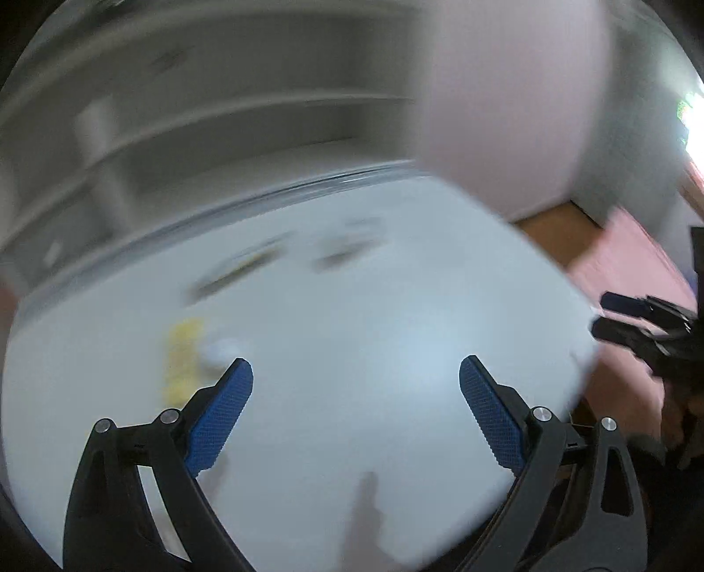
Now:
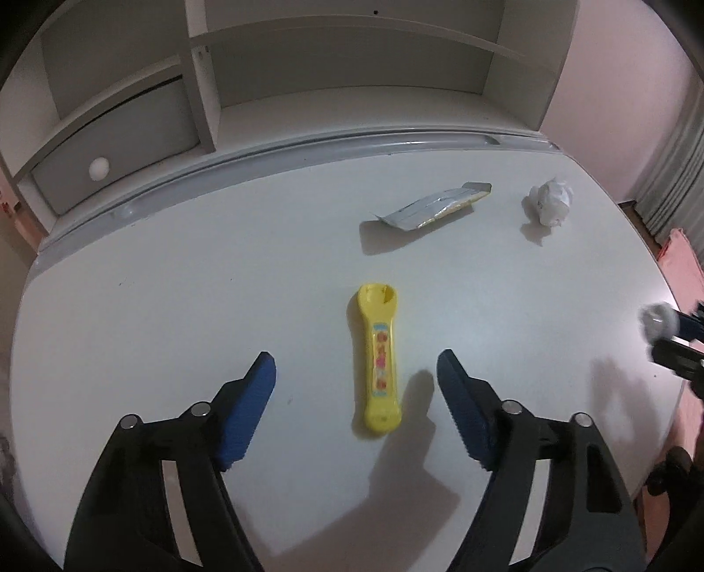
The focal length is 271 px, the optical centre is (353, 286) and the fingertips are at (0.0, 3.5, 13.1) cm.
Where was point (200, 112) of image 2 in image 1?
[109, 210]
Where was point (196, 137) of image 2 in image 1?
[110, 228]
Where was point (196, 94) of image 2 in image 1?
[105, 196]
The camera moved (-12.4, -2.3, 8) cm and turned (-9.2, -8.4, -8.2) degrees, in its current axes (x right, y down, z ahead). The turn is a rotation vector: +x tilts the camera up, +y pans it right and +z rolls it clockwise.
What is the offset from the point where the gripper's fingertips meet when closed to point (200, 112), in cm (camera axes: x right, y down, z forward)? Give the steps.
In image 1: (109, 210)
Lens distortion: large, but it mostly cancels out here
With the camera's turn undone = (109, 210) rotated by (9.2, 8.4, 8.2) degrees = (175, 141)
Shift in y = 141 − 112 = 29 px
Pixels from centre = 141 − 286 = -145 px
Depth = (focal length × move down − pixels from centre × move ahead) / shift = (271 × (-2.3) − (-145) × 8) / 29 = (-623.3 − (-1160)) / 29 = 536.7 / 29 = 18.5 cm
Right of the camera ≈ -14.3 cm
Down from the camera ≈ -16.2 cm
Offset = (right, down, depth) − fingertips = (-14.3, -16.2, 18.5) − (0.0, 3.5, 13.1) = (-14.3, -19.7, 5.4) cm
Between the fingers? no
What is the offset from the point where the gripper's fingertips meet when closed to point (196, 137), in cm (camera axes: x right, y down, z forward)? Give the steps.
In image 1: (110, 228)
Lens distortion: too large to triangulate
Depth by eye ≈ 21.2 cm
Right of the camera ≈ -16.0 cm
Down from the camera ≈ -15.1 cm
Offset = (right, down, depth) − fingertips = (-16.0, -15.1, 21.2) − (0.0, 3.5, 13.1) = (-16.0, -18.6, 8.1) cm
Between the fingers? no
